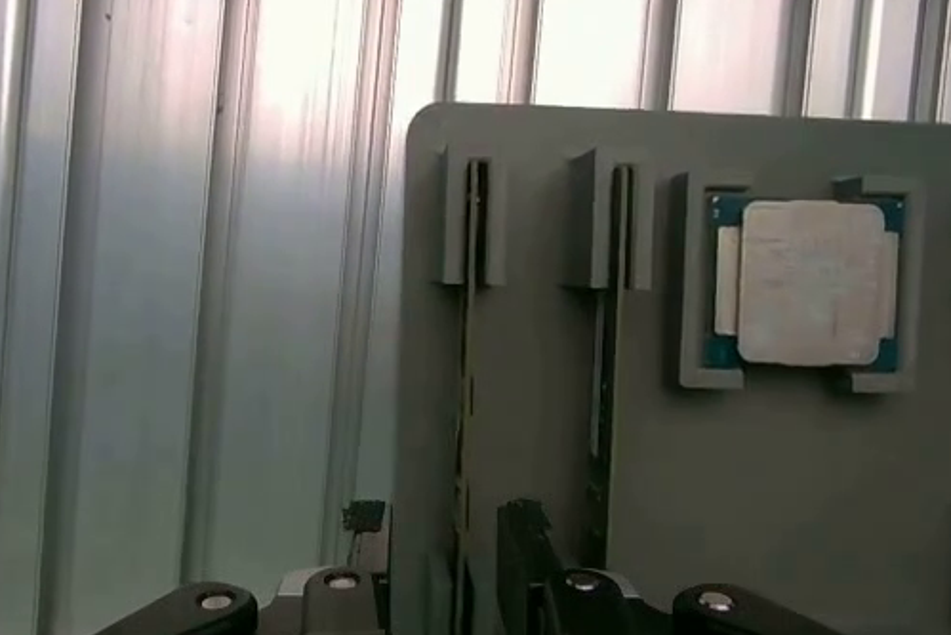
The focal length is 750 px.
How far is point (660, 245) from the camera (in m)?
0.20
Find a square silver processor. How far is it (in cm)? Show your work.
Position in the image: (812, 258)
Edges: (816, 201), (816, 365)
Span in pixels = 365 - 201 = 164 px
Physical span ≈ 4.3 cm
Distance = focal length · physical span / span in pixels = 750 · 4.3 / 164 = 19.7 cm
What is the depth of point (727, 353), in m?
0.20
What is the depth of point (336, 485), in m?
0.21
